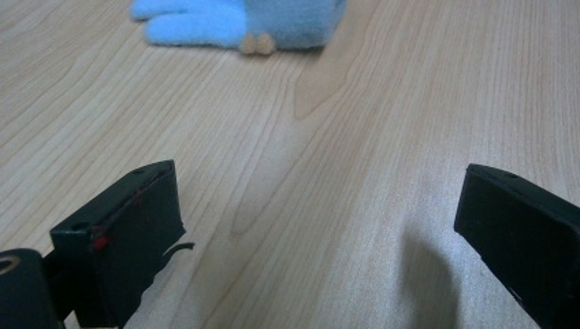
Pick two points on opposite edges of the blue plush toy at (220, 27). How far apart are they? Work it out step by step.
Physical span ≈ 10.4 cm
Opposite edges: (145, 27), (334, 27)
Span in the image = 334 − 145 = 189 px
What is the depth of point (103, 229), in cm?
6.0
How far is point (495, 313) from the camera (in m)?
0.090
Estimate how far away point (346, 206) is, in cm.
11.1
